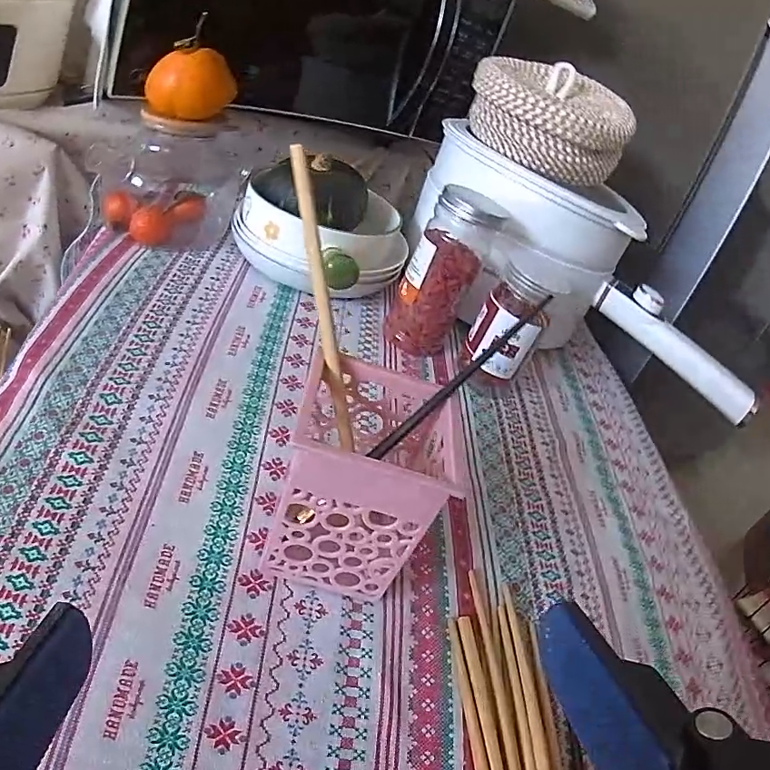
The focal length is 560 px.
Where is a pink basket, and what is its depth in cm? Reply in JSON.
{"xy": [351, 519], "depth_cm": 25.4}
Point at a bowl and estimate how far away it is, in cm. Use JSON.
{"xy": [271, 224], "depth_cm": 45.6}
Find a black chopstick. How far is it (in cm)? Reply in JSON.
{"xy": [432, 405], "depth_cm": 27.2}
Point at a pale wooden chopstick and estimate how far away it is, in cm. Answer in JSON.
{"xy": [336, 376], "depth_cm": 26.9}
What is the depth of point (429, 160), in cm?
69.6
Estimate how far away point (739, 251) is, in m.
0.530
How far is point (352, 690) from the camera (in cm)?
25.8
